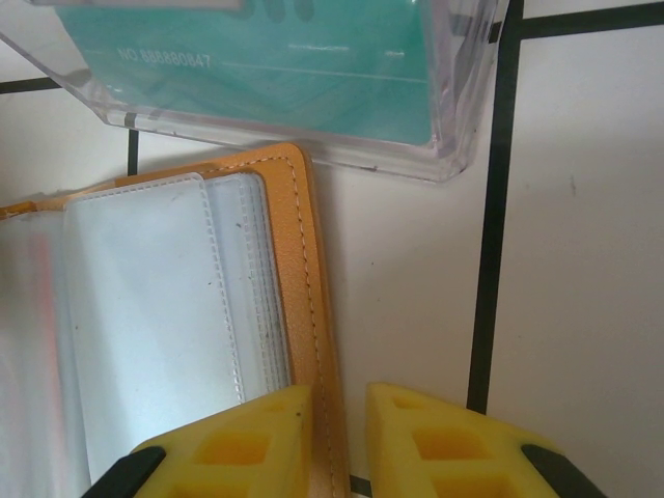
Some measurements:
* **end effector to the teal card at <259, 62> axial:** 1.2 cm
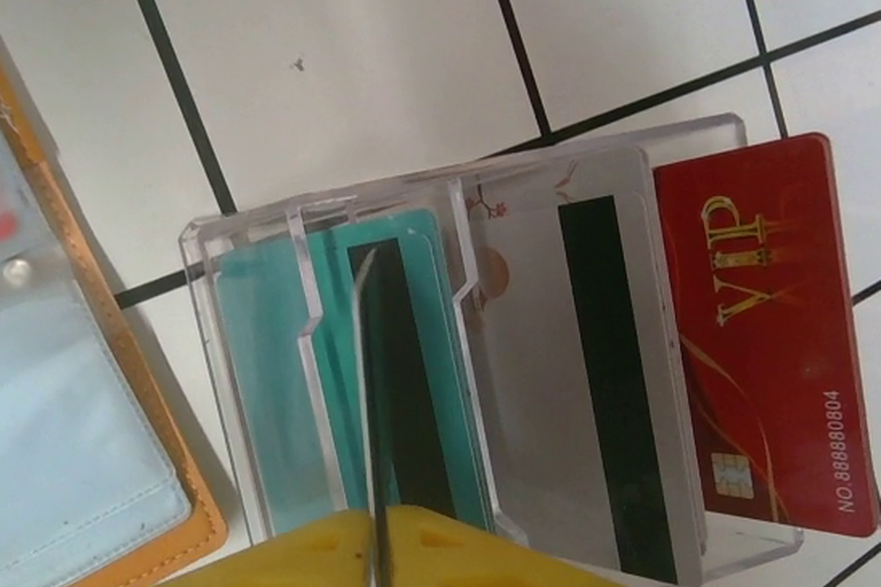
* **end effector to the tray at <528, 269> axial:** 6.4 cm
